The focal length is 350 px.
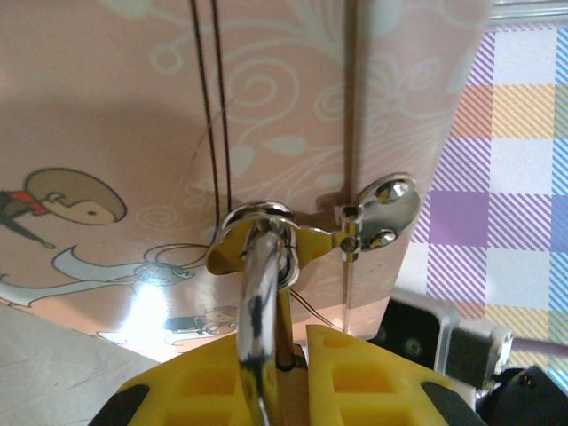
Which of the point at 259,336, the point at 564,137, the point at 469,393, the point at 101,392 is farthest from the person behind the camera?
the point at 564,137

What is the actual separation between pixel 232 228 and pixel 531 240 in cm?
61.8

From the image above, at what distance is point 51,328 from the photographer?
0.154 m

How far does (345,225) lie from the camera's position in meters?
0.070

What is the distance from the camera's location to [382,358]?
0.071m

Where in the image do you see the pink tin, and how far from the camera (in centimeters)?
[133,106], 4.5 centimeters

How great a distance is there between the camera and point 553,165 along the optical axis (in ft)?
1.758

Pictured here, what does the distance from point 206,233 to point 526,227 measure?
2.020ft

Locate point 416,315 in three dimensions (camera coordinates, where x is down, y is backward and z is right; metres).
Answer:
(0.049, -0.166, 0.066)

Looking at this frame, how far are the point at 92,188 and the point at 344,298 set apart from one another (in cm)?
8.2

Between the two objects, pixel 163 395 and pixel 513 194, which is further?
pixel 513 194

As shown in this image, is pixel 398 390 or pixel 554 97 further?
pixel 554 97

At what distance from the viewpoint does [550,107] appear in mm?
543

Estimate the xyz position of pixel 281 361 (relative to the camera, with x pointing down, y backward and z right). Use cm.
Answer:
(3.2, -7.6, 0.1)

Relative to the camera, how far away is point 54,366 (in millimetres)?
157

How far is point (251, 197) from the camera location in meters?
0.063

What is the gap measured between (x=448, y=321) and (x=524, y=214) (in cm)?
49.2

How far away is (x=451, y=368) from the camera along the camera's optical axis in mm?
159
